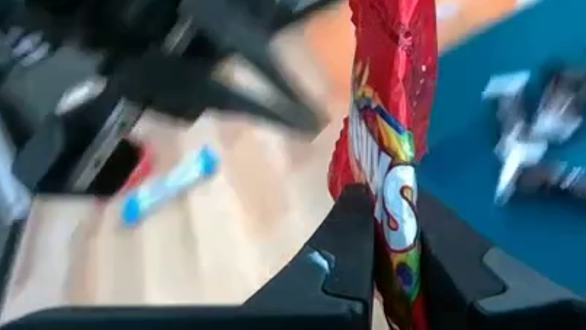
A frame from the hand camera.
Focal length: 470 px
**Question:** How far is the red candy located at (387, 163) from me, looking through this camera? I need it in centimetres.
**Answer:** Somewhere near 8.6 centimetres.

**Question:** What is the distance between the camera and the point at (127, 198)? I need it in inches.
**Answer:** Somewhere near 19.9 inches.

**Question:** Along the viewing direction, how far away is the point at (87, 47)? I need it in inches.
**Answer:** It's about 8.0 inches away.

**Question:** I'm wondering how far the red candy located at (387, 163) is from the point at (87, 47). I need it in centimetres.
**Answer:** About 16.2 centimetres, straight-line.

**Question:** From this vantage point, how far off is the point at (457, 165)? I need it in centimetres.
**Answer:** Looks like 35.2 centimetres.

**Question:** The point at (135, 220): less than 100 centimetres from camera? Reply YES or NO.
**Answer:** YES.

